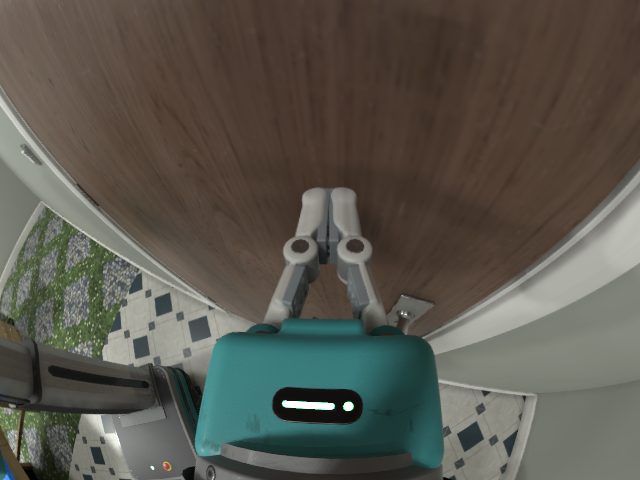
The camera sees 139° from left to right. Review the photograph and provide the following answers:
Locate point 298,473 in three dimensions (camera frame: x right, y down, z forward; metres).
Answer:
(-0.004, 0.040, 0.032)

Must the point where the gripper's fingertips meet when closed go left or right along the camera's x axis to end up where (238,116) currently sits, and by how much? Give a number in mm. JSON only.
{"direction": "left", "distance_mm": 53}

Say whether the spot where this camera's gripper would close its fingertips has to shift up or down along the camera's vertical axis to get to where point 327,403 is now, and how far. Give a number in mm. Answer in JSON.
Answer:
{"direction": "down", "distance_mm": 45}

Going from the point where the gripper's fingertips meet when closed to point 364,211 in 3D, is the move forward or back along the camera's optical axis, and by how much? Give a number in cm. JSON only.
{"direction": "forward", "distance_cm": 6.0}

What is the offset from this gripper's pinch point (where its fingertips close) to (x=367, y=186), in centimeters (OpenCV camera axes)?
(2.5, -2.1, 3.7)

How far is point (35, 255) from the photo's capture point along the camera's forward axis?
1.697 m

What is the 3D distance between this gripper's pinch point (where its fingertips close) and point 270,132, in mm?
66

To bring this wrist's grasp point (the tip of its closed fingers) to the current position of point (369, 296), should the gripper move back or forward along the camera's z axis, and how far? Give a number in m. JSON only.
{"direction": "back", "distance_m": 0.039}

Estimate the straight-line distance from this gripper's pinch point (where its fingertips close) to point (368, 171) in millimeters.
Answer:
45

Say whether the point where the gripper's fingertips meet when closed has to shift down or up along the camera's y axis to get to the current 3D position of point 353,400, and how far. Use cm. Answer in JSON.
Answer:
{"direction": "down", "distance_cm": 4.5}

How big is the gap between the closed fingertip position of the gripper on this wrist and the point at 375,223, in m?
0.077

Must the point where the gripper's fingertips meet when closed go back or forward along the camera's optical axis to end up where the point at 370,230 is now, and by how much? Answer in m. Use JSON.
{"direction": "forward", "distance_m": 0.078}

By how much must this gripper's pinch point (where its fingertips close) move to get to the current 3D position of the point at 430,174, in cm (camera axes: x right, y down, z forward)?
(5.5, -2.4, 1.0)

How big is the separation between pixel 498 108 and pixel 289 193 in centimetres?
14.8

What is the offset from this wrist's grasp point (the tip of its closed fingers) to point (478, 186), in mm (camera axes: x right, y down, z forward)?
(81, -17, 2)

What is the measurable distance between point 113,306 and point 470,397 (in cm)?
228.6

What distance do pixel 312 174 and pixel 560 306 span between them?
235 mm

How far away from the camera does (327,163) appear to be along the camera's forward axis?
15.2 centimetres

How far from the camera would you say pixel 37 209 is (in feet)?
6.434

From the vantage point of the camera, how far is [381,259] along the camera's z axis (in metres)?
0.232
